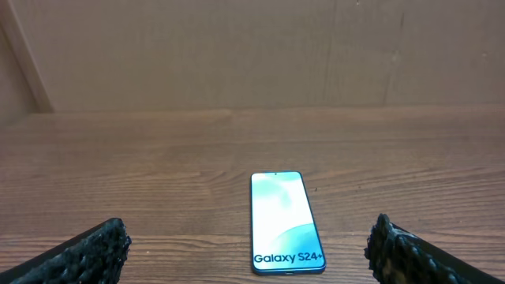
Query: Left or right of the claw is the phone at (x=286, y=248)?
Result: right
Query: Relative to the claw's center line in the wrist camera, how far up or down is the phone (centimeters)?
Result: down: 14.7
